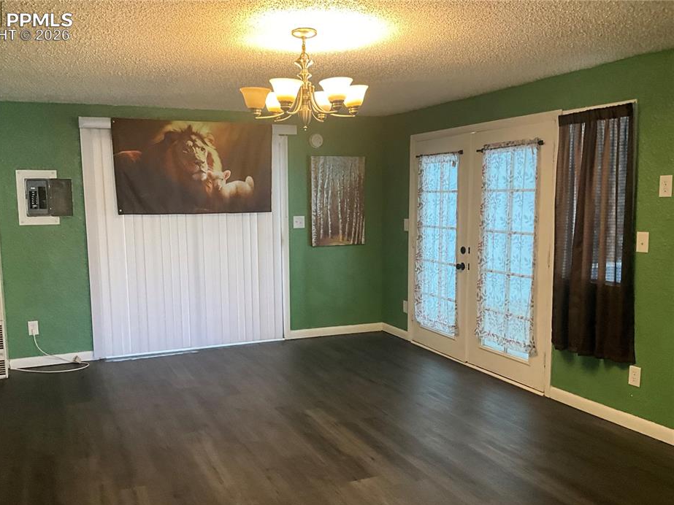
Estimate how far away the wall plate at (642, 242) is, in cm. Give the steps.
Opposite edges: (643, 231), (642, 253)
Physical size ~ 13.7 cm
Size in pixels = sqrt((643 - 642)**2 + (253 - 231)**2) = 22 px
Focal length ~ 630 px
Depth = focal length * physical size / size in pixels = 630 * 13.7 / 22 = 392.3 cm
